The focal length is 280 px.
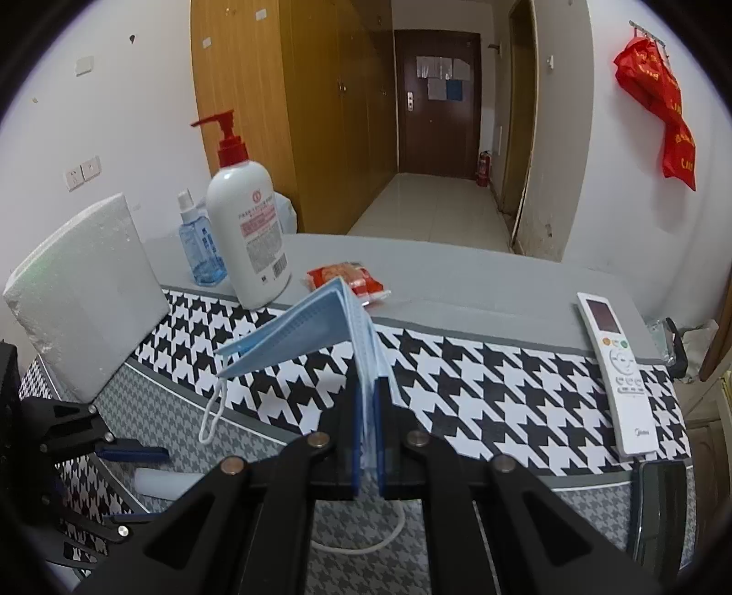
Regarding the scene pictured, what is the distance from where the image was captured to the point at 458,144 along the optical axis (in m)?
2.911

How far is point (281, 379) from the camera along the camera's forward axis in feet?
0.700

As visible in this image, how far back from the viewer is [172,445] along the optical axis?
16.3cm

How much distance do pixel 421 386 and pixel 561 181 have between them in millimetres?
1321

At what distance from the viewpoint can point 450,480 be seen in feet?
0.198

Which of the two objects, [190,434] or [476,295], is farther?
[476,295]

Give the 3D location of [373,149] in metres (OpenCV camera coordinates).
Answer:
(0.060, -1.502, 2.292)

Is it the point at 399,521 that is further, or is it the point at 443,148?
the point at 443,148

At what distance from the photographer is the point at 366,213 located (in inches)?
92.85

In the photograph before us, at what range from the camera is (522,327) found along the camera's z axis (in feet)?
0.785

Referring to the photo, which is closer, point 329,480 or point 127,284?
point 329,480

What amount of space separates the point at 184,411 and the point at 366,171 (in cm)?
239.9

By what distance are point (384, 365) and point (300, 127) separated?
1419mm

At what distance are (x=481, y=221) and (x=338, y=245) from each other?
218.7cm

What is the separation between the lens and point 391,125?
8.988ft

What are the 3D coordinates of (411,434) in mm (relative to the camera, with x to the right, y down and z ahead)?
(14, 38, 81)

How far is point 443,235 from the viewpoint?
197.7 centimetres

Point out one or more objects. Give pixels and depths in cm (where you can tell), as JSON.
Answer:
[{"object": "strip", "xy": [165, 483], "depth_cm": 13.0}, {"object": "white foam block", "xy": [87, 298]}, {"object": "remote", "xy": [618, 366]}, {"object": "mask", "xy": [293, 334], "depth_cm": 14.7}]
